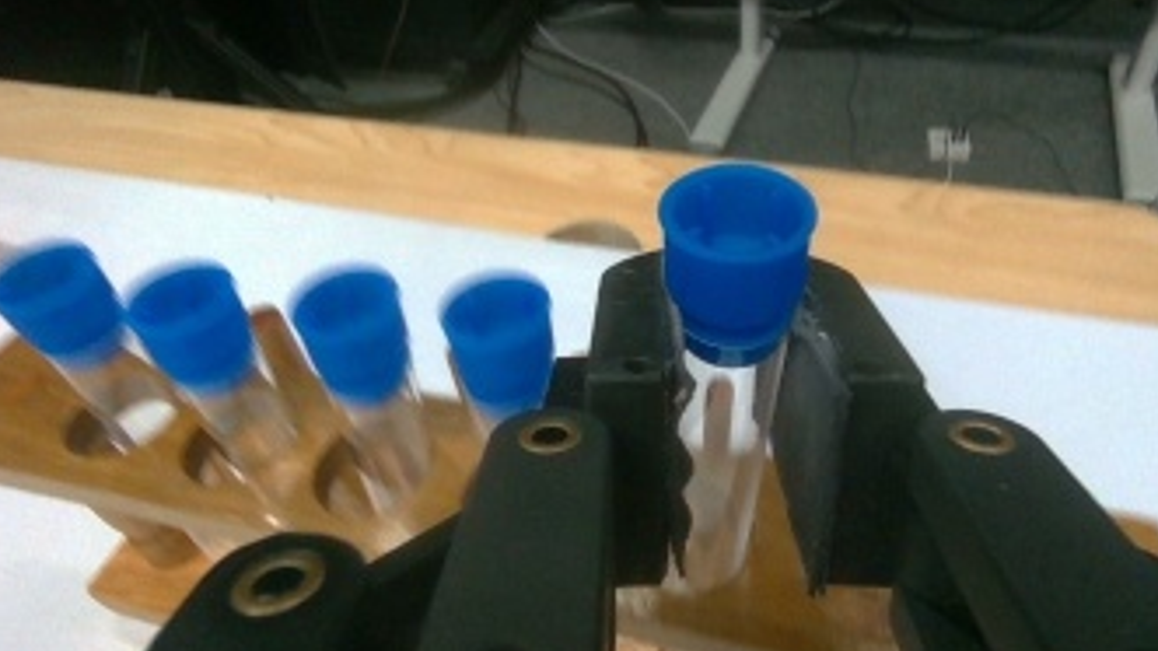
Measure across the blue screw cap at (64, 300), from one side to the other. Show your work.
True size ≈ 1.6 cm
Edge pixels: (28, 340), (96, 265)
Size in the image = √((96 − 28)² + (340 − 265)²) = 101 px
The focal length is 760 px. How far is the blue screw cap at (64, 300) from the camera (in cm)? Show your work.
Depth = focal length × true size / size in the image = 760 × 1.6 / 101 = 12.0 cm
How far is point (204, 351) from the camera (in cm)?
12.2
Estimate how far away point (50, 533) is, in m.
0.235
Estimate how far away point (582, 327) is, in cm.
28.0
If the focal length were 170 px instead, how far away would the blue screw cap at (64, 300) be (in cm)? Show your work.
Depth = focal length × true size / size in the image = 170 × 1.6 / 101 = 2.7 cm
